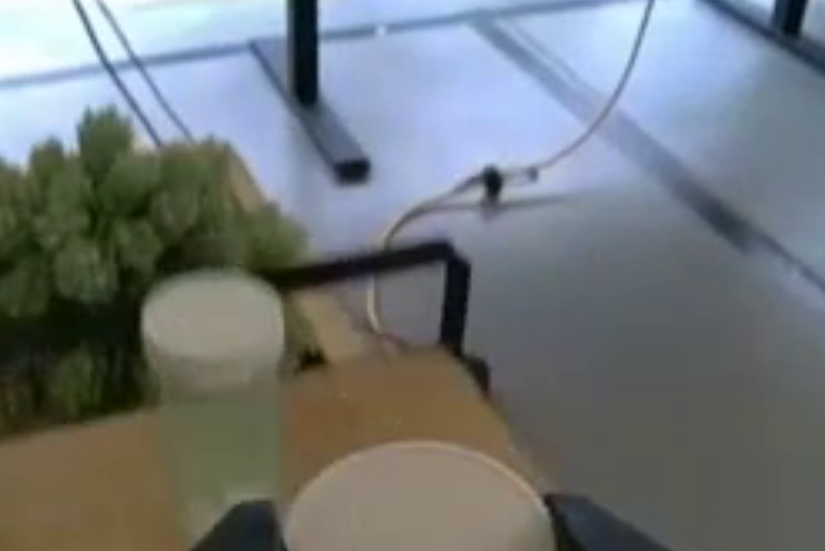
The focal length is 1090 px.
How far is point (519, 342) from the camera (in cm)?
189.4
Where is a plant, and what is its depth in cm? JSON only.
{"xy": [105, 218], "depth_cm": 39.0}
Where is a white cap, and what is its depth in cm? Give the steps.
Position in the image: (215, 318)
Endpoints: (141, 330), (285, 330)
Apparent size = 285 - 141 = 144 px
Physical size ~ 2.7 cm
Distance from the camera = focal length * physical size / apparent size = 1090 * 2.7 / 144 = 20.4 cm
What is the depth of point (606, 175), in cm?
233.0
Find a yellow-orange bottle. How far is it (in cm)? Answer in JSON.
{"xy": [415, 522], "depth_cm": 9.8}
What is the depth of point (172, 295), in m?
0.21
